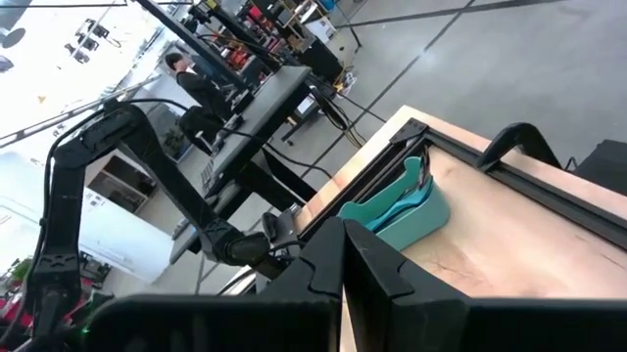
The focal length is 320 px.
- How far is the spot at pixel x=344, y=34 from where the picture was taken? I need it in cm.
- 451.8 cm from the camera.
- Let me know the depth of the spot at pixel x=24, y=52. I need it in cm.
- About 336.8 cm from the camera.
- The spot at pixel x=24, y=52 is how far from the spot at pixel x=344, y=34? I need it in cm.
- It comes to 377.1 cm.
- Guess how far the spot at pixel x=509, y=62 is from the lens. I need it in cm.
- I'd estimate 192.8 cm.
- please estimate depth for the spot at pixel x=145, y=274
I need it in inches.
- That's 147.2 in.
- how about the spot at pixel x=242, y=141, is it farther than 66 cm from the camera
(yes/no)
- yes
